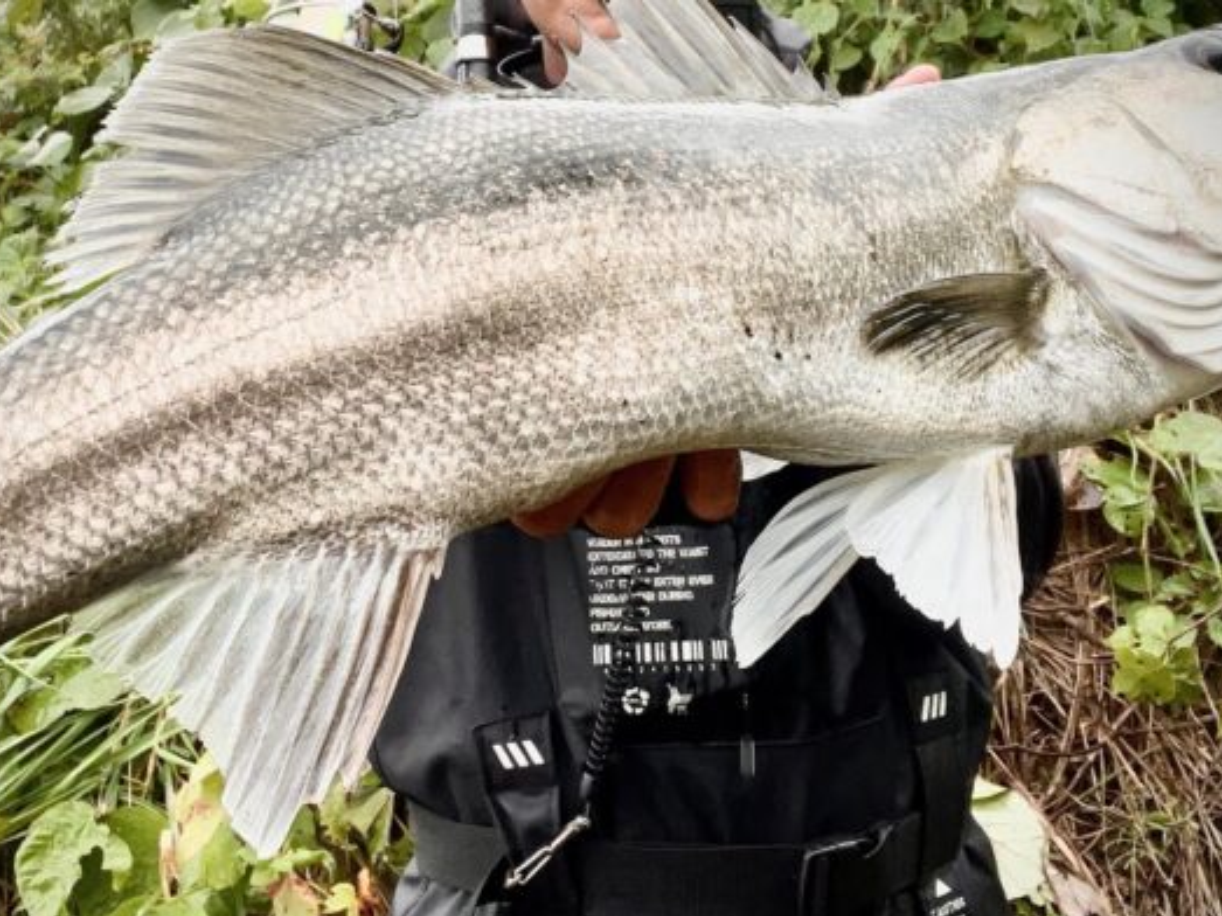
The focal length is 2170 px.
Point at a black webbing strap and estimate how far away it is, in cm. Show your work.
Pixel: (702, 875)
Edge pixels: (417, 865), (917, 879)
Span in the image = √((917 - 417)² + (879 - 865)²) = 500 px
Real span ≈ 29.0 cm
Depth = focal length × real span / span in the image = 2170 × 29.0 / 500 = 125.9 cm
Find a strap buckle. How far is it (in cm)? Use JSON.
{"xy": [825, 875], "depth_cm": 125.1}
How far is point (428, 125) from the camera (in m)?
1.111
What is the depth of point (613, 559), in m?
1.264
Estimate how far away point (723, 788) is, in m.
1.263
